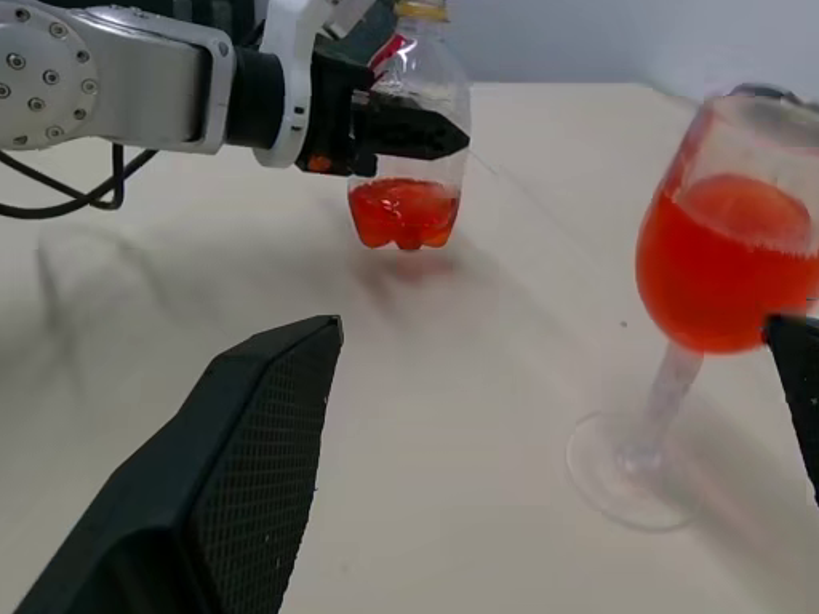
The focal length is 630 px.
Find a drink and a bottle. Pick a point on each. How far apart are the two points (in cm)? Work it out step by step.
Drink: pixel (725, 258), depth ≈ 21.2 cm
Bottle: pixel (405, 207), depth ≈ 37.2 cm
Difference in the image plane ≈ 13.3 cm
Depth difference = 37.2 - 21.2 = 16.0 cm
Straight-line distance = √(difference in the image plane² + depth difference²) = √(13.3² + 16.0²) = 20.8 cm
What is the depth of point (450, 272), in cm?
41.3
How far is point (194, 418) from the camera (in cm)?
6.7
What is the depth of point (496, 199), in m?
0.514
